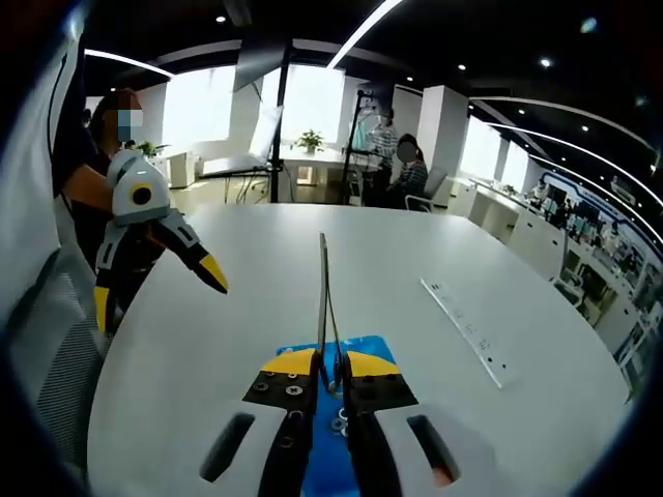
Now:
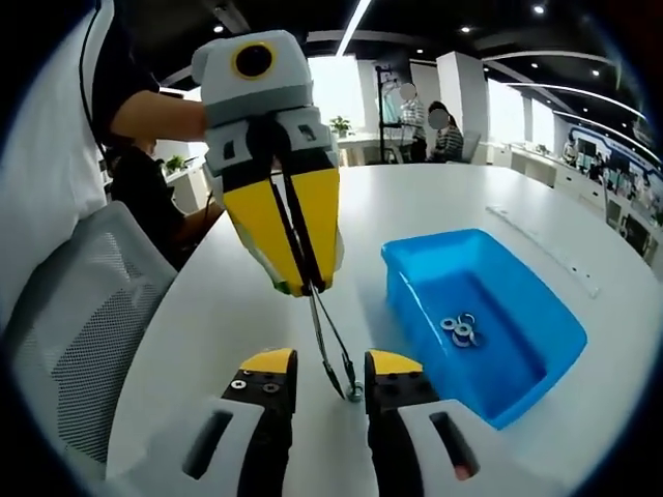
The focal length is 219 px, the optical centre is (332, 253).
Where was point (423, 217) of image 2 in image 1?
[344, 290]
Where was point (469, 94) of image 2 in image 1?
[447, 129]
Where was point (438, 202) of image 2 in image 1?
[369, 268]
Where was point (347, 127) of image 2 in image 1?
[317, 143]
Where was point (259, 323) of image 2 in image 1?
[183, 384]
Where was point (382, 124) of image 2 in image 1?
[350, 149]
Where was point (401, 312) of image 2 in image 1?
hidden
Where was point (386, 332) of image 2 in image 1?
hidden
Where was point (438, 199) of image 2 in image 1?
[370, 263]
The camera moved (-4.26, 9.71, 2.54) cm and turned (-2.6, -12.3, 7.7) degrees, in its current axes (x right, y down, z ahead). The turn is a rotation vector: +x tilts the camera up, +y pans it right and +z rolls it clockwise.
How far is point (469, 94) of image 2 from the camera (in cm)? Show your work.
Match in image 1: (447, 129)
Lens distortion: too large to triangulate
Depth by eye ≈ 255.3 cm
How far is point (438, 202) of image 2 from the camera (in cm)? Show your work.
Match in image 1: (369, 268)
Lens distortion: too large to triangulate
Depth by eye ≈ 39.8 cm
